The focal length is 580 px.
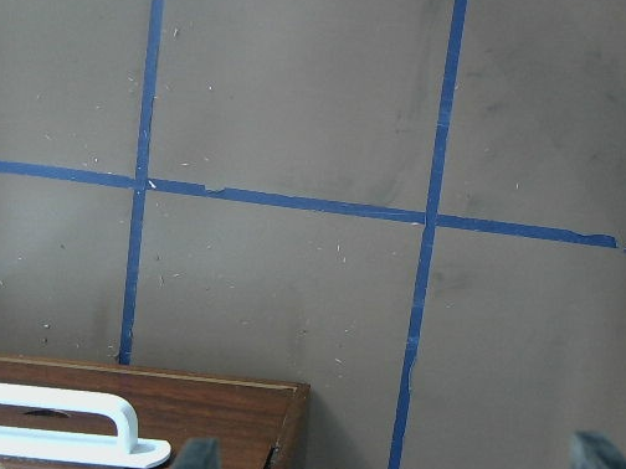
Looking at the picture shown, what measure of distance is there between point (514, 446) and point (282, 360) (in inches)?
8.33

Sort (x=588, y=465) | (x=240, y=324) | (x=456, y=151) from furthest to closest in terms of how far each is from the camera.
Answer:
(x=240, y=324) > (x=456, y=151) > (x=588, y=465)

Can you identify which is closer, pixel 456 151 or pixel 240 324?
pixel 456 151

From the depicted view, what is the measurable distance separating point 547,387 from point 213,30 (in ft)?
1.329

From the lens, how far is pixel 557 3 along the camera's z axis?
0.445m

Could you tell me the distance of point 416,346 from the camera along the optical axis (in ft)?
1.580

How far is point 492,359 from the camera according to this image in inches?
18.75

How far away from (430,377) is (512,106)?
235mm

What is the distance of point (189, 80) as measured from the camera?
0.480 metres

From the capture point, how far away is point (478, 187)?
18.29 inches

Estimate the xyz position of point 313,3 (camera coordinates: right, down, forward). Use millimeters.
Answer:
(1, -185, 464)

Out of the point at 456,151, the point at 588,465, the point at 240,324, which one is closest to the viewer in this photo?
the point at 588,465

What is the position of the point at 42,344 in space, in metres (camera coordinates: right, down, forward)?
(-0.234, 0.095, 0.513)

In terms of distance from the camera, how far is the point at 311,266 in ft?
1.588

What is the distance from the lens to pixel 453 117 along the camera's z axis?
1.514 ft

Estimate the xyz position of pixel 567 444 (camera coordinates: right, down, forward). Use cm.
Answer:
(21.6, 17.9, 47.7)

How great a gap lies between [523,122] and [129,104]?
0.322 metres

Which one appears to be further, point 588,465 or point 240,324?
point 240,324

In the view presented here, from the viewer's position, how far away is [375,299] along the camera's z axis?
48.1cm

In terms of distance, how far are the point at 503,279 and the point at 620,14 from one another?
9.02 inches

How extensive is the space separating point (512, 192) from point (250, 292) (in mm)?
232

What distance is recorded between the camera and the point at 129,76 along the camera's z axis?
0.484 meters
